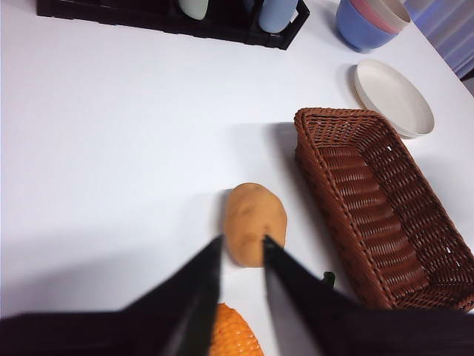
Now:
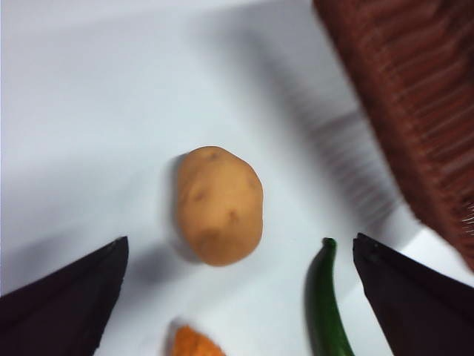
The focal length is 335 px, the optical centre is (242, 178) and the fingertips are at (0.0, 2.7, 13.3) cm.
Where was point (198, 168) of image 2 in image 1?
[246, 193]
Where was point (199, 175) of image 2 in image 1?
[247, 197]
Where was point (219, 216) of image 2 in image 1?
[258, 227]
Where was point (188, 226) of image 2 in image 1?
[236, 231]
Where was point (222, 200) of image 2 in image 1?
[261, 216]
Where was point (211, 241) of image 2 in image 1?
[250, 244]
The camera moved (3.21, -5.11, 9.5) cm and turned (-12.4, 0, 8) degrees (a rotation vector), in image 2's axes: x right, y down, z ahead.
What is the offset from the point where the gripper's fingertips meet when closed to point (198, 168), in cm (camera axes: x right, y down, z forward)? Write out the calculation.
In image 1: (246, 193)
Lens distortion: small
Without the rotation = (246, 193) rotated by (12.4, 0, -8) degrees = (243, 119)
Disparity in y = 119 − 168 = -49 px
Pixels from centre = 119 − 178 = -59 px
Depth = (focal length × move down − pixels from centre × move ahead) / disparity = (335 × (-5.11) − (-59) × 9.5) / (-49) = (-1711.85 − (-560.5)) / (-49) = -1151.35 / (-49) = 23.5 cm
Right of the camera = (x − centre x) × depth / focal length = (198 − 242) × 23.5 / 335 = -3.1 cm
Down from the camera = (y − centre y) × depth / focal length = (168 − 178) × 23.5 / 335 = -0.7 cm
Offset = (right, down, depth) − fingertips = (-3.1, -0.7, 23.5) − (0.0, 2.7, 13.3) = (-3.1, -3.4, 10.2) cm
Would closing now pinch that exact spot? no
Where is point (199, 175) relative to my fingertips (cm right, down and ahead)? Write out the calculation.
In image 1: (247, 197)
Lens distortion: small
Without the rotation = (247, 197) rotated by (12.4, 0, -8) degrees = (245, 123)
Disparity in y = 123 − 175 = -52 px
Pixels from centre = 123 − 178 = -55 px
Depth = (focal length × move down − pixels from centre × move ahead) / disparity = (335 × (-5.11) − (-55) × 9.5) / (-52) = (-1711.85 − (-522.5)) / (-52) = -1189.35 / (-52) = 22.9 cm
Right of the camera = (x − centre x) × depth / focal length = (199 − 242) × 22.9 / 335 = -2.9 cm
Down from the camera = (y − centre y) × depth / focal length = (175 − 178) × 22.9 / 335 = -0.2 cm
Offset = (right, down, depth) − fingertips = (-2.9, -0.2, 22.9) − (0.0, 2.7, 13.3) = (-2.9, -2.9, 9.6) cm
Would closing now pinch that exact spot? no
